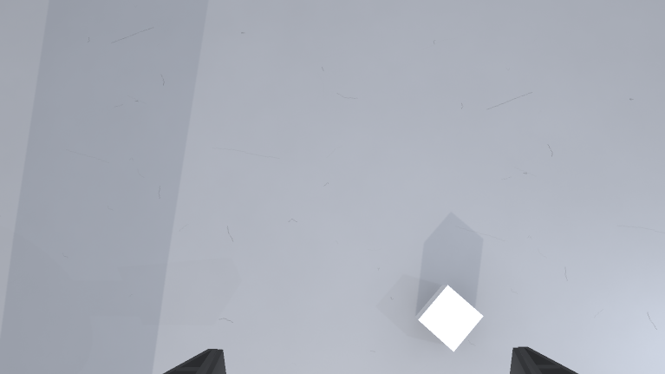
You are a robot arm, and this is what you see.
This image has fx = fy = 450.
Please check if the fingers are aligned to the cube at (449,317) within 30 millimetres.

no

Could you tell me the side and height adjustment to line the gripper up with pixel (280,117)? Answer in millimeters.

57 to the left, 54 up

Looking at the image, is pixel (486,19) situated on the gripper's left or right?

right

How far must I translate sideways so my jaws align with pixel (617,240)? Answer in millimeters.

152 to the right

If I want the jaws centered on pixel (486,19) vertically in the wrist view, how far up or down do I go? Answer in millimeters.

115 up

